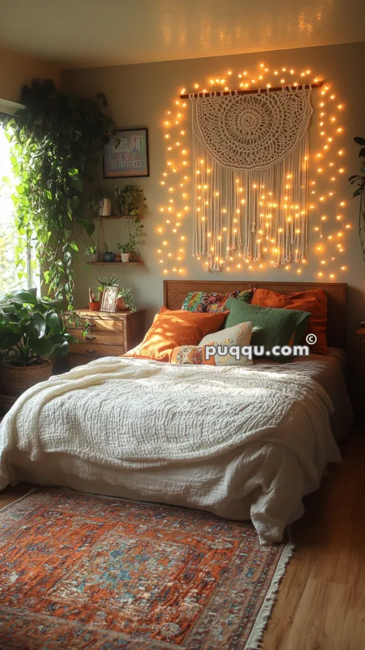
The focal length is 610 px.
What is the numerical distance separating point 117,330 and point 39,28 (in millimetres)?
2172

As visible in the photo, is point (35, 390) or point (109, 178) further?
point (109, 178)

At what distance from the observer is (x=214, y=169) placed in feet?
15.5

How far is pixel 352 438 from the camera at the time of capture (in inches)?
163

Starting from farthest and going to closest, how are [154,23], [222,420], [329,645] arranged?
[154,23] → [222,420] → [329,645]

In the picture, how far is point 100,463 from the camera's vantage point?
3.05 m

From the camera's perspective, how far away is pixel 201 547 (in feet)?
8.72

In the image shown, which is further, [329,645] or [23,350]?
[23,350]

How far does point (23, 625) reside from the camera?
2137 millimetres

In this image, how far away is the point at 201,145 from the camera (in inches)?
186

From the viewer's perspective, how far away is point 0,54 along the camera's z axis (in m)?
4.30

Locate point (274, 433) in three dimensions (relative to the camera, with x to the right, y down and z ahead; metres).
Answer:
(0.41, 0.48, 2.72)

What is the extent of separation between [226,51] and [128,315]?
6.83ft

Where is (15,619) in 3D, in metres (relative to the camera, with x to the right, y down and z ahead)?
(-0.59, 1.05, 2.17)

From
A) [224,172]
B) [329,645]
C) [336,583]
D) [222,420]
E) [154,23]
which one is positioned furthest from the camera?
[224,172]

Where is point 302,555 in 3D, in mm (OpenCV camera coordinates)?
(509, 978, 2594)

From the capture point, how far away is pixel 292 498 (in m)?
2.71

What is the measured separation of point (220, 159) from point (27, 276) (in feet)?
5.84

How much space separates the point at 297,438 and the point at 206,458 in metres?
0.42

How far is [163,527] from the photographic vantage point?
9.32 feet

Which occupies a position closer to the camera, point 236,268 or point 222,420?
point 222,420

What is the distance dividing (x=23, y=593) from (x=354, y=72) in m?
3.84

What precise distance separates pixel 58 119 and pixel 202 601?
3647mm
